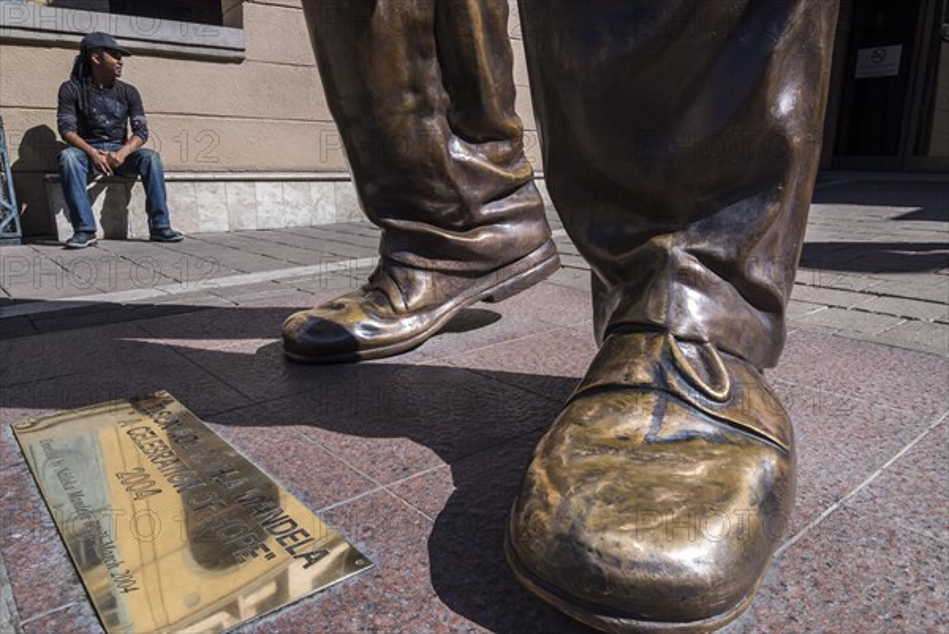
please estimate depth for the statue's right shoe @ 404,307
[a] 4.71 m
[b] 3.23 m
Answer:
b
